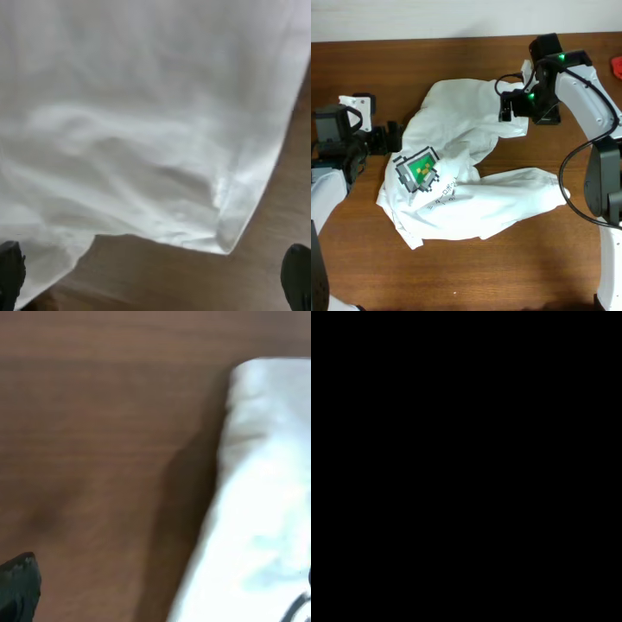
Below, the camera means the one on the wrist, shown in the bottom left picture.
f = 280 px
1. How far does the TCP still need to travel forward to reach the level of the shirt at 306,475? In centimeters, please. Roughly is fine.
13cm
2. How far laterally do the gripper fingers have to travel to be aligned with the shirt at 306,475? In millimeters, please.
105mm to the right
